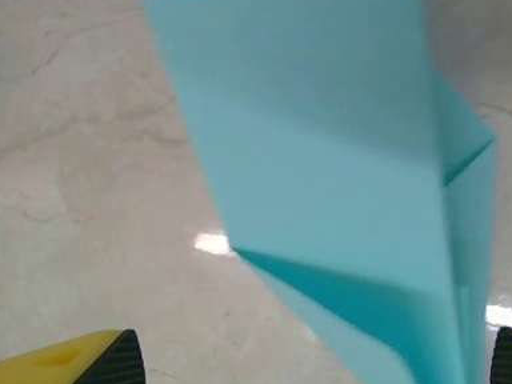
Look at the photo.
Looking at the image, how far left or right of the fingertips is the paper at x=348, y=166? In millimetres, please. 10 millimetres to the right
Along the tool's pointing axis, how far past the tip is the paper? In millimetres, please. 74 millimetres
